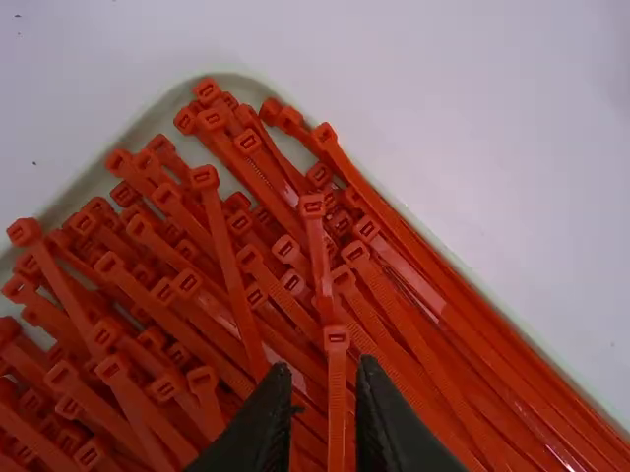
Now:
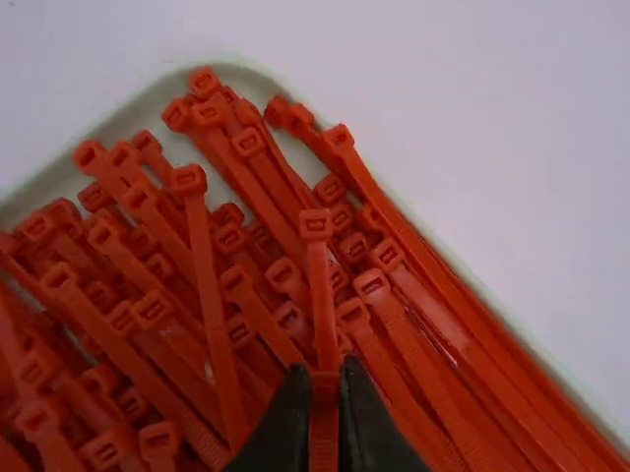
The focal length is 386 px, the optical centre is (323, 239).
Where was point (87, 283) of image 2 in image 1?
[131, 267]
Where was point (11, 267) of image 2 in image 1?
[68, 257]
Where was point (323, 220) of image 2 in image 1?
[318, 203]
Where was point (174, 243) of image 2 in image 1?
[197, 230]
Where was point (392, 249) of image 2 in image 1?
[371, 223]
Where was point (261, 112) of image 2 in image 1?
[256, 112]
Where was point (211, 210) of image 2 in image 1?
[223, 200]
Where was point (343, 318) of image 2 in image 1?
[334, 281]
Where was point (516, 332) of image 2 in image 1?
[472, 283]
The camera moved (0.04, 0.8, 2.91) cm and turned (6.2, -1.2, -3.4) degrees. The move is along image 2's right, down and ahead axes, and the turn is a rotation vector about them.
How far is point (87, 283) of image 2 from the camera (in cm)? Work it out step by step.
Match in image 1: (131, 267)
Lens distortion: small
Without the rotation = (131, 267) rotated by (-6.2, 1.2, 3.4) degrees = (136, 298)
Shift in x = 136 − 87 = 49 px
Pixels from centre = 136 − 323 = -187 px
Depth = (focal length × move right − pixels from centre × move ahead) ÷ shift = (386 × 0.04 − (-187) × 2.91) ÷ 49 = (15.44 − (-544.17)) ÷ 49 = 559.61 ÷ 49 = 11.4 cm
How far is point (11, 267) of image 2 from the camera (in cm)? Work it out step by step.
Match in image 1: (68, 257)
Lens distortion: small
Without the rotation = (68, 257) rotated by (-6.2, 1.2, 3.4) degrees = (75, 284)
Shift in x = 75 − 11 = 64 px
Pixels from centre = 75 − 323 = -248 px
Depth = (focal length × move right − pixels from centre × move ahead) ÷ shift = (386 × 0.04 − (-248) × 2.91) ÷ 64 = (15.44 − (-721.68)) ÷ 64 = 737.12 ÷ 64 = 11.5 cm
